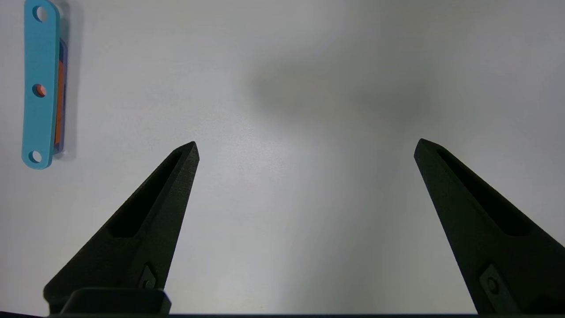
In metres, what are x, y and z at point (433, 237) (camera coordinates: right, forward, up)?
(0.123, 0.238, -0.063)

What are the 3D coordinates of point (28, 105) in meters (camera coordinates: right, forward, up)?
(-0.182, 0.202, 0.041)

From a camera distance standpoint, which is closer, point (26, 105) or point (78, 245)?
point (26, 105)

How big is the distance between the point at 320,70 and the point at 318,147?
0.182 feet

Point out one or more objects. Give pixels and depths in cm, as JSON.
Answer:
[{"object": "blue bar", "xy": [41, 84], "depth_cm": 19.8}]

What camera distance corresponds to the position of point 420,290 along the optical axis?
0.827ft

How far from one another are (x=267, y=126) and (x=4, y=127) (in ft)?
0.661

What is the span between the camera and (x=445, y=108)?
210 millimetres

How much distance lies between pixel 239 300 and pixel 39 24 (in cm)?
25.3

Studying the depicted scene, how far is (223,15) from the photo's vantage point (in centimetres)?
19.4

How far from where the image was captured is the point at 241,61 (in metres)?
0.202

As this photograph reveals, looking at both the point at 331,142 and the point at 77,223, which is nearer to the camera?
the point at 331,142

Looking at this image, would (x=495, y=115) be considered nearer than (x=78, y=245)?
Yes

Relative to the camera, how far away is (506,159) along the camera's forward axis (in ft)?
0.721

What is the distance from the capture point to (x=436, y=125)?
0.700ft

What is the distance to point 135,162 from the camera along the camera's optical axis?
224 mm

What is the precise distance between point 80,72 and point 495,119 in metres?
0.305

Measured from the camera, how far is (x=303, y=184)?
0.227 meters
